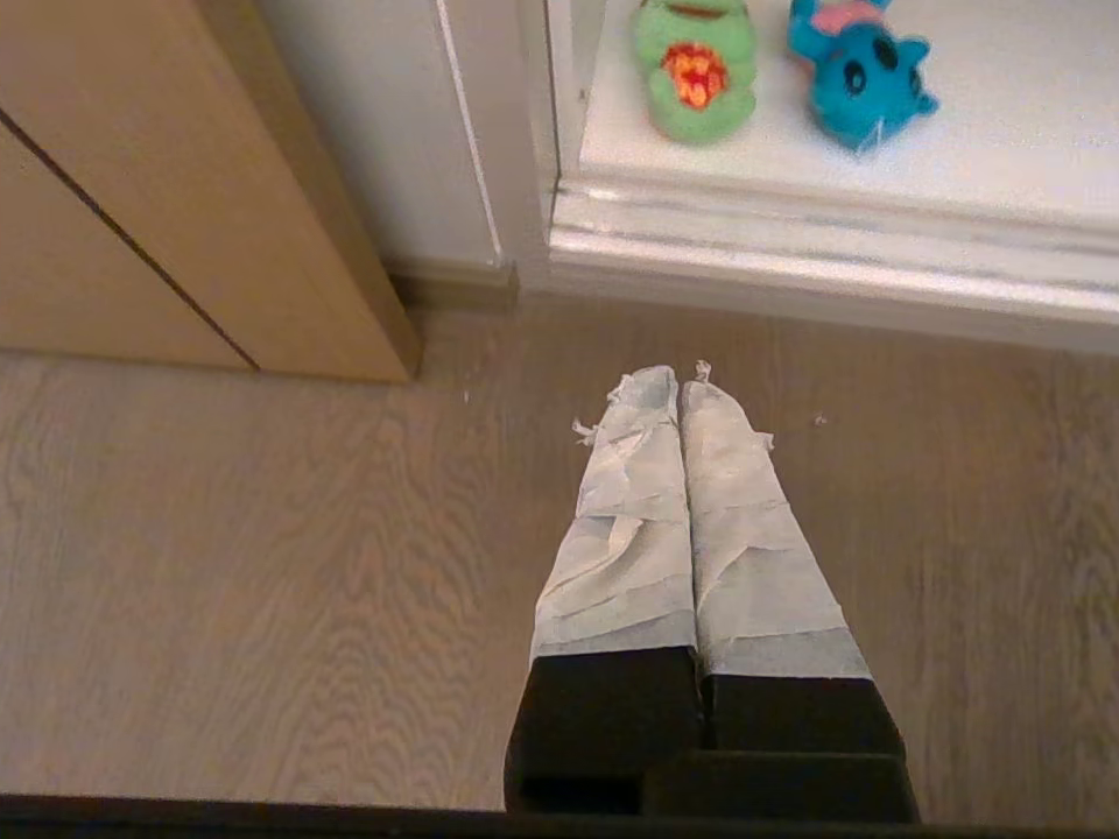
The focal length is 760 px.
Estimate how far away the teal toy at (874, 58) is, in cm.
72.8
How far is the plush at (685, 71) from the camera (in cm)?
72.6
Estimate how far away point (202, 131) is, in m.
0.408
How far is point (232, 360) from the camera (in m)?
0.720
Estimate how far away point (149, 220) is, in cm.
49.8
